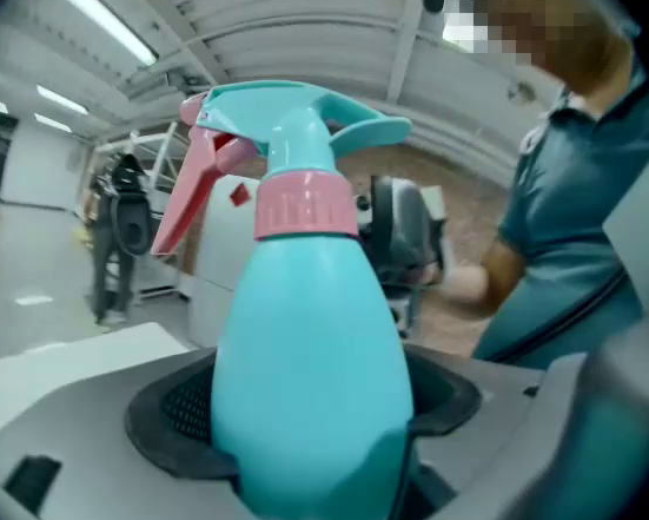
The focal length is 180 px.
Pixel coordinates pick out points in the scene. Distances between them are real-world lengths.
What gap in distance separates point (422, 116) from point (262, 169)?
5.401 feet

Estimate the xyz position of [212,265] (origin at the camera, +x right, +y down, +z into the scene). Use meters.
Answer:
(-0.837, 0.044, 1.190)

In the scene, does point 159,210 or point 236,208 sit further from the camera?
point 159,210

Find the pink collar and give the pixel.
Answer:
(303, 205)

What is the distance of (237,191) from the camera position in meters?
1.143

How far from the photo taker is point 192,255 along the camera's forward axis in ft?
6.154

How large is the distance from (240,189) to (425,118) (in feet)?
5.389

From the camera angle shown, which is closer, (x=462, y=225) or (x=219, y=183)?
(x=219, y=183)

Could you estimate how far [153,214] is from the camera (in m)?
1.394

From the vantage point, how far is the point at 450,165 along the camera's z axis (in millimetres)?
1590

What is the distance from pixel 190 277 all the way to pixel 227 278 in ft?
3.934

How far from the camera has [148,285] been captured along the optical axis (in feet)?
4.970

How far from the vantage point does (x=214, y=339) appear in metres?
1.233

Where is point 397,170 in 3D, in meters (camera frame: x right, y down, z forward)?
(0.745, -0.897, 1.642)

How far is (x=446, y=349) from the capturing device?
1.604 meters

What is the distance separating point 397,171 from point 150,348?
2131 millimetres

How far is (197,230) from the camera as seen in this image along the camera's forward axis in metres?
1.854
